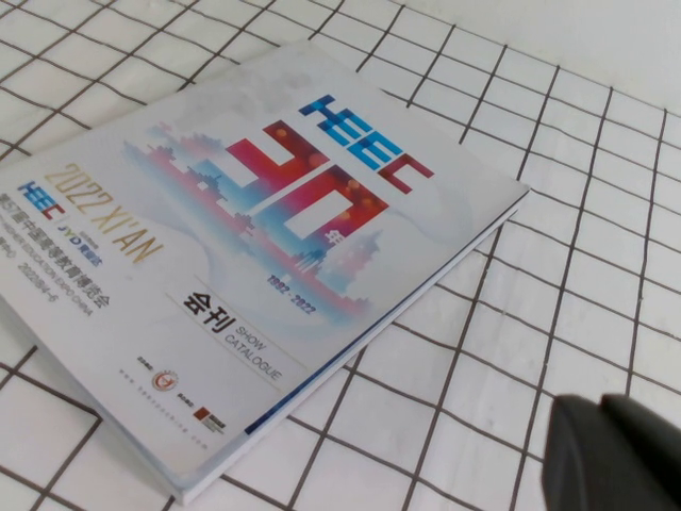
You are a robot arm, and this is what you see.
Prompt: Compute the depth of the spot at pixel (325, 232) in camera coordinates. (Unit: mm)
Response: 375 mm

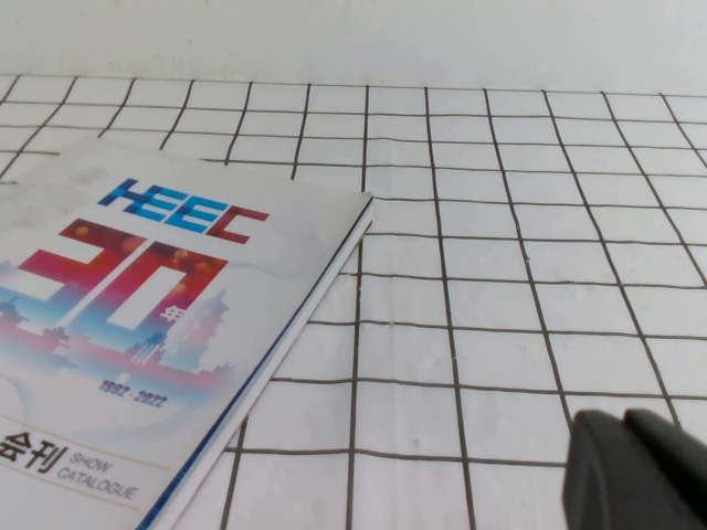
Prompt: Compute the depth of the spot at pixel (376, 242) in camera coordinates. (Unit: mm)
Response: 394 mm

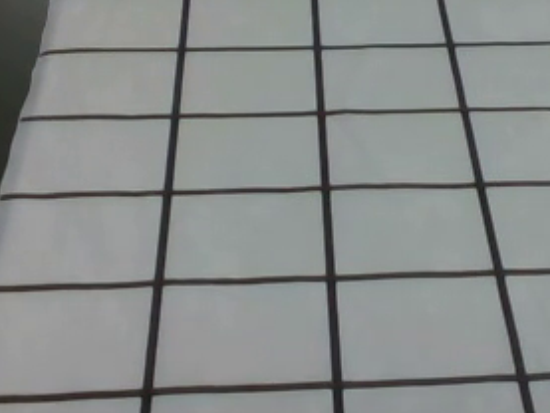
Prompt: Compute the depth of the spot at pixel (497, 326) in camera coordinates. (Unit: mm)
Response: 310 mm

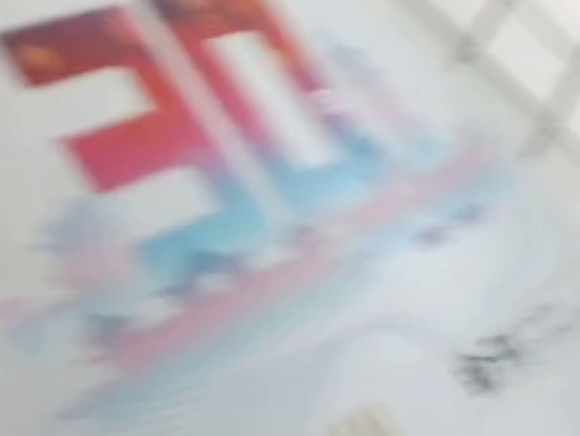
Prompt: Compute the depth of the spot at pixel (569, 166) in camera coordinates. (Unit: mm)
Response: 420 mm

